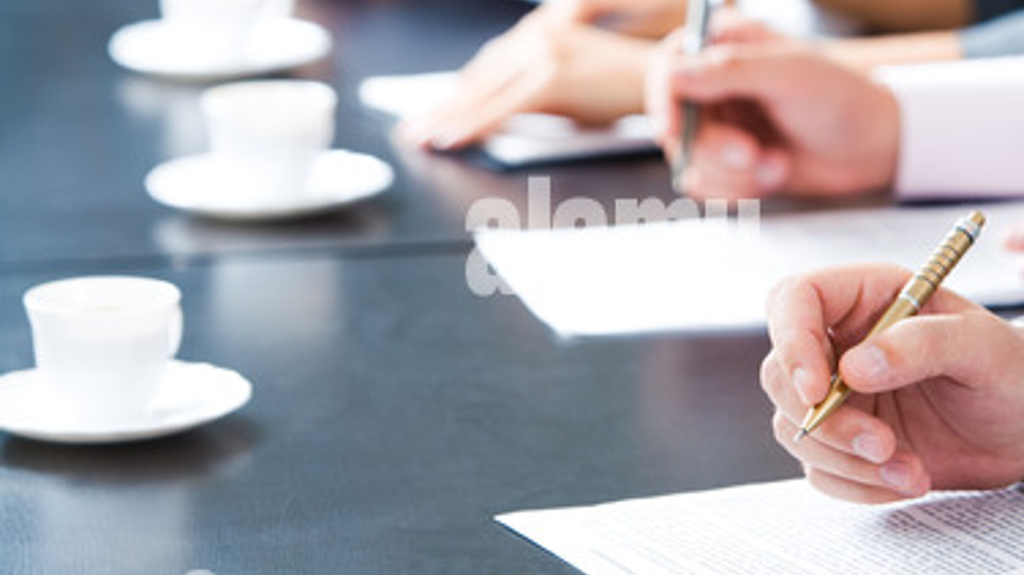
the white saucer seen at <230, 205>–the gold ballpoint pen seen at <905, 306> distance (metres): 0.7
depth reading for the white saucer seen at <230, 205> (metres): 2.0
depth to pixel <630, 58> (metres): 2.3
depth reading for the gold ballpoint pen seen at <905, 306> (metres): 1.4
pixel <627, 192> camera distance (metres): 2.1
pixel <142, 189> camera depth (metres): 2.1
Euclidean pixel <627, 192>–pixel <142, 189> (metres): 0.3
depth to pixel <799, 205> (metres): 2.1
